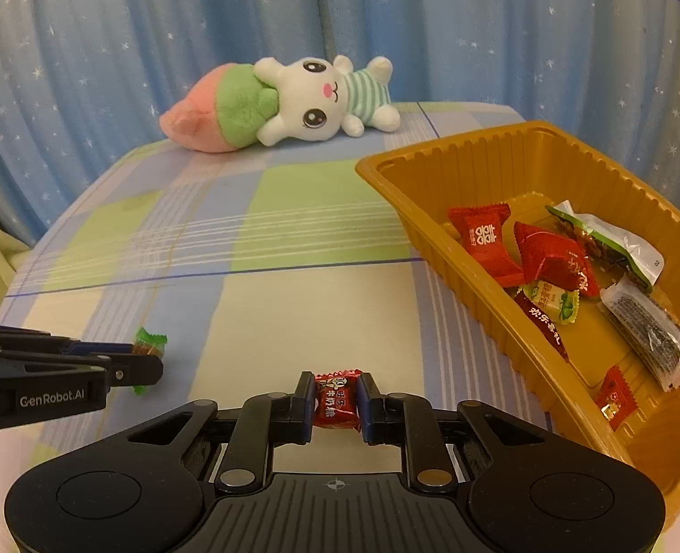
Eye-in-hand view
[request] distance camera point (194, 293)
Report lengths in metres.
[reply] 0.26 metres
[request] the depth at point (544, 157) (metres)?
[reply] 0.27 metres
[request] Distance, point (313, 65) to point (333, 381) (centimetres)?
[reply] 40 centimetres
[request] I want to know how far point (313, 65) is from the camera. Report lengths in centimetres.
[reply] 38 centimetres
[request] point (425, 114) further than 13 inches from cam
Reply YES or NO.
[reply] YES
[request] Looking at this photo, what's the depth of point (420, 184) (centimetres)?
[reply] 24 centimetres
